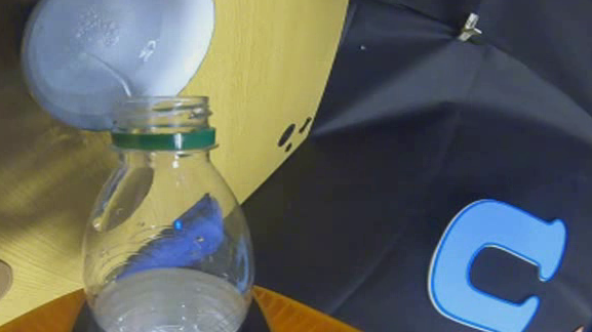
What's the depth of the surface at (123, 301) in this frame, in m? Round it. ~0.09 metres
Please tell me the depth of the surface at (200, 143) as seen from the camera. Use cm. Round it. ~9 centimetres
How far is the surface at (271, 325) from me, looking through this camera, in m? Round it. ~0.10 metres
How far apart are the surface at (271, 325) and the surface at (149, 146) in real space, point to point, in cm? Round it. ~8 centimetres
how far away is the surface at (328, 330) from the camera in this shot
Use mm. ~102 millimetres
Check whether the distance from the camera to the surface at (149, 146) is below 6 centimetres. no
